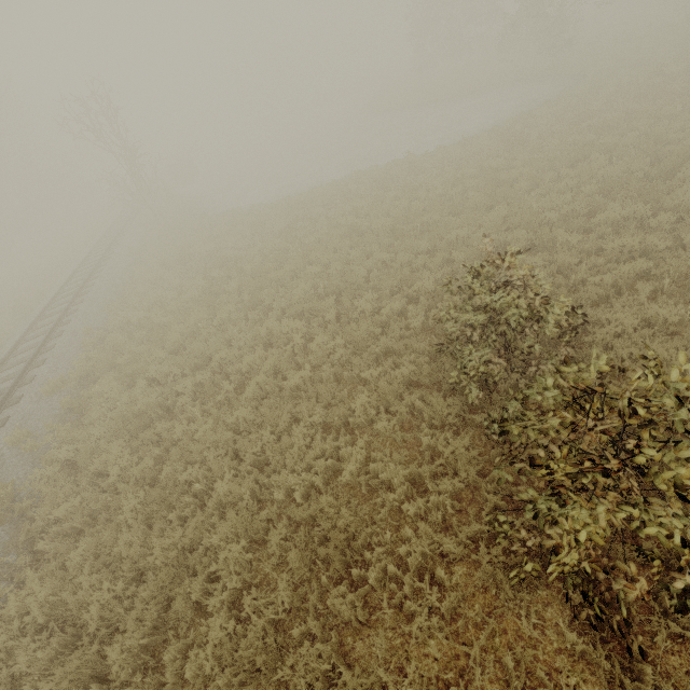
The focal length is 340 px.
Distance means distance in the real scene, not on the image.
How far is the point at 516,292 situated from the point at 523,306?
0.26 meters

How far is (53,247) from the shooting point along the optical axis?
1244 inches

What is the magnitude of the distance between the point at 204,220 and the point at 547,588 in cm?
2305

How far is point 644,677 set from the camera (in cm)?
334

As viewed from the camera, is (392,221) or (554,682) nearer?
(554,682)

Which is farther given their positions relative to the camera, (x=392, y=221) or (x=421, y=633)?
(x=392, y=221)

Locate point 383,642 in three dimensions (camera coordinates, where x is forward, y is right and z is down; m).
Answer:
(4.12, 0.46, 3.55)

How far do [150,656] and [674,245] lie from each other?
12.4m

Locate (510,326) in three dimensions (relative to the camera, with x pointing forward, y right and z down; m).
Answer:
(5.56, 2.67, -0.30)

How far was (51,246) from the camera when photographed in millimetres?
32844

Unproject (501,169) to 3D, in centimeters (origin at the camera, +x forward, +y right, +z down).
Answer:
(1370, 623, -696)

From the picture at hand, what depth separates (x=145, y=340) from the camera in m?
12.2

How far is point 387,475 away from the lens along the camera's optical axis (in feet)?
18.0

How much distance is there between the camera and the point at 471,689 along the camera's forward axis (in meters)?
3.77

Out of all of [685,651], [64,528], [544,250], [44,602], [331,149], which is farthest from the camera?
[331,149]

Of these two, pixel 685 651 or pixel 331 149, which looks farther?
pixel 331 149

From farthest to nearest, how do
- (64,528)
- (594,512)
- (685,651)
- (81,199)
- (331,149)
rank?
(81,199), (331,149), (64,528), (685,651), (594,512)

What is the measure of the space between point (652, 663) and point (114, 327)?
52.9 feet

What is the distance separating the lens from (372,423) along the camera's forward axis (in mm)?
6797

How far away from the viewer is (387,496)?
5.25 m

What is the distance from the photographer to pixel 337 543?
15.8 feet
